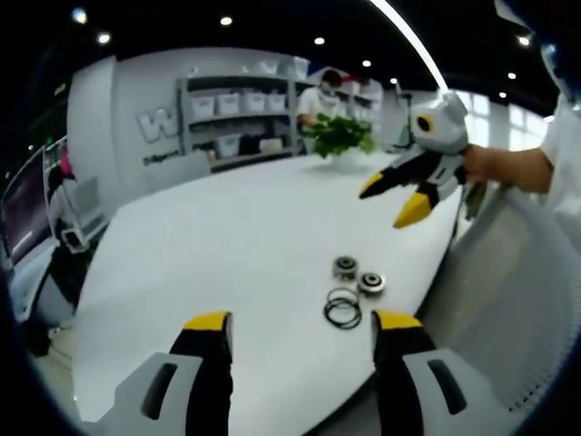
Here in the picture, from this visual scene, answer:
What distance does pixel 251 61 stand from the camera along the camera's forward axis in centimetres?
221.0

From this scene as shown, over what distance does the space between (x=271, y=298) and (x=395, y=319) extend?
0.200 meters

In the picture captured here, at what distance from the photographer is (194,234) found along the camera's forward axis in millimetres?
435

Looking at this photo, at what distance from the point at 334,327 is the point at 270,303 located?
0.302 ft

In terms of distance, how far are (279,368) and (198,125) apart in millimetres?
2606

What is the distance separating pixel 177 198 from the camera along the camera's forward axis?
28.94 inches

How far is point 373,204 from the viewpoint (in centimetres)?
53.5

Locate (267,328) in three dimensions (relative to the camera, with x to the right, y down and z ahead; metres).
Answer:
(-0.036, 0.130, 0.213)

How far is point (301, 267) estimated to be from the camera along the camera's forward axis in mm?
315

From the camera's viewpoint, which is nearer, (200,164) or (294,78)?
(200,164)

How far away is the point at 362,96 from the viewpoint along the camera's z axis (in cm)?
305.0

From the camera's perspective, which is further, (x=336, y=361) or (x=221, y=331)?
(x=336, y=361)

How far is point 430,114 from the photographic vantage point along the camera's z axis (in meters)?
0.164

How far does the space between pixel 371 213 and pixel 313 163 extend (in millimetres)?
767

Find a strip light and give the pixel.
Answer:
(417, 40)

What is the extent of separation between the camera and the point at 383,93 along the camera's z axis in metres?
3.758

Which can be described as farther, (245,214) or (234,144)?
(234,144)

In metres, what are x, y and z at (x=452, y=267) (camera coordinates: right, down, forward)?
(0.292, 0.082, 0.267)
